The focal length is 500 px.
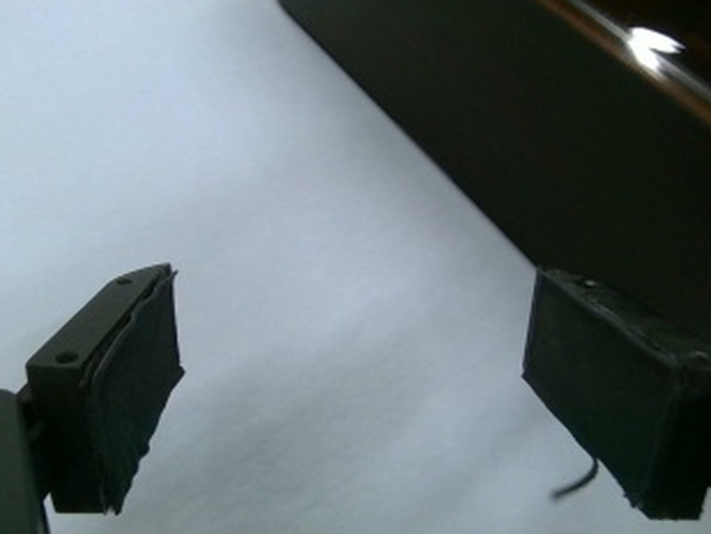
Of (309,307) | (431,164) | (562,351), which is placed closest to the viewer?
(562,351)

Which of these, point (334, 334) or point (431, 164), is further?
point (431, 164)

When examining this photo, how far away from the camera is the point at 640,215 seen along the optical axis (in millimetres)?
116

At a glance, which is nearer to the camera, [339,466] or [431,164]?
[339,466]

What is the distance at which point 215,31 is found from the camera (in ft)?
0.627

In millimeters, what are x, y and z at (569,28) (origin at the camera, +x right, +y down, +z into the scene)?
(44, -50, 108)

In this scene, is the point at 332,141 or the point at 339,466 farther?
the point at 332,141

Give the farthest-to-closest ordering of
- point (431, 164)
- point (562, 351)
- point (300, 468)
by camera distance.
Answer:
point (431, 164) → point (300, 468) → point (562, 351)

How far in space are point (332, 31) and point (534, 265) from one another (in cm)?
10.9

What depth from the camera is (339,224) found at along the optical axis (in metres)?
0.153

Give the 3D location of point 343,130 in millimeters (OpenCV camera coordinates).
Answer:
(-4, -47, 173)

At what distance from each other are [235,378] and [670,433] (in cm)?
9.2

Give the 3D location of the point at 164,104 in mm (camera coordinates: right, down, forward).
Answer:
(-67, -57, 169)

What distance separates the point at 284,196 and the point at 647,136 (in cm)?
9.5

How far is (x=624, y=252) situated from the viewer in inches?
4.88

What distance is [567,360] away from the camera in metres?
0.087

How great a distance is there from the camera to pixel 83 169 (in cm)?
15.2

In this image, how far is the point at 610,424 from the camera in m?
0.078

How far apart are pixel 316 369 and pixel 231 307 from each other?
2.9cm

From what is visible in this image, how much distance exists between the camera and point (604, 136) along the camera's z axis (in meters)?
0.114

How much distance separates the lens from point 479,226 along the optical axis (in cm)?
15.9

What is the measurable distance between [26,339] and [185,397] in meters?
0.046

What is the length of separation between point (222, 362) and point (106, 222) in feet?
0.189
